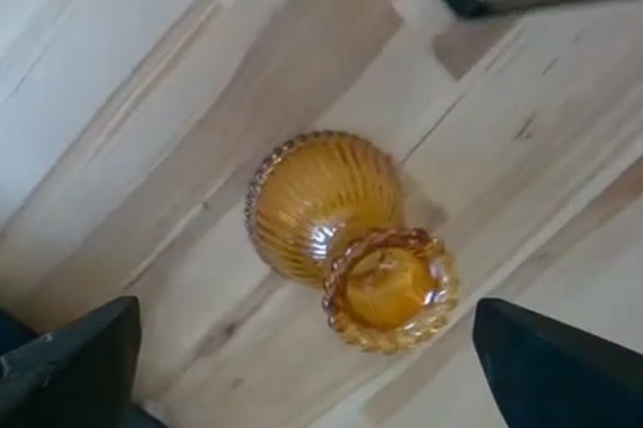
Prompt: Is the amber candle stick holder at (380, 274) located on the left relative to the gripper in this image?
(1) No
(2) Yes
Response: (1)

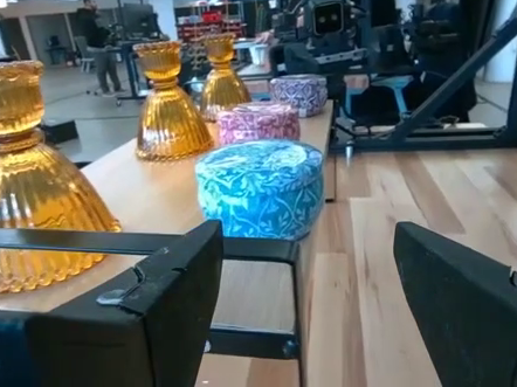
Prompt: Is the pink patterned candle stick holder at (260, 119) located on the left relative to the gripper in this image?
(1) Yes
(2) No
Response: (1)

